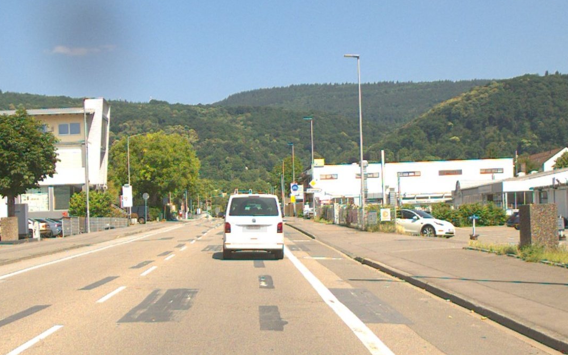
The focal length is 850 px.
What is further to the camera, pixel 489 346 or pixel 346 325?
pixel 346 325

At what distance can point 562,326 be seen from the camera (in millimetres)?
10284

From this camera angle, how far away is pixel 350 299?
14.9 m

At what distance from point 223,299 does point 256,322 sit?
3.23 m

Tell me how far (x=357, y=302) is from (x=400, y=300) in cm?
91

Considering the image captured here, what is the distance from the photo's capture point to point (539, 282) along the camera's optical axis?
15.2 meters

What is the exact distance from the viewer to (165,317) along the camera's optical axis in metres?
12.2

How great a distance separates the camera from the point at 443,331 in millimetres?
10837

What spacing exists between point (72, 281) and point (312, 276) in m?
5.62

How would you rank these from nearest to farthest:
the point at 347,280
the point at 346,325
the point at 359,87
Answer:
the point at 346,325 < the point at 347,280 < the point at 359,87

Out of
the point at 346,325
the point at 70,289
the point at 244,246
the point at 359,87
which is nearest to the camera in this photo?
the point at 346,325

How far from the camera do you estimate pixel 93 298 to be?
603 inches

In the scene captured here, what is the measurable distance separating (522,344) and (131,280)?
1106 cm

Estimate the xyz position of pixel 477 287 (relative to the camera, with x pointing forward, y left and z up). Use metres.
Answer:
(15.20, -3.41, -1.85)

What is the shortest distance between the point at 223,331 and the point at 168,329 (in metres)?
0.75

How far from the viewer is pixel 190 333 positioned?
34.9 feet

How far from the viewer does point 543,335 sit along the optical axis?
1016 cm

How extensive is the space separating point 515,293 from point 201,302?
202 inches

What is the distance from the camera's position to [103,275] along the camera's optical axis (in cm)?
2149

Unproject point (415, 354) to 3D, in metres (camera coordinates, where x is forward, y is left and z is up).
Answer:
(9.07, -1.39, -1.79)

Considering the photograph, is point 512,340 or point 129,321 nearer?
point 512,340

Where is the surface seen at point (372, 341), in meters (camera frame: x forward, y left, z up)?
(9.94, -1.03, -1.82)

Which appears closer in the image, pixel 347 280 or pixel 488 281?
pixel 488 281
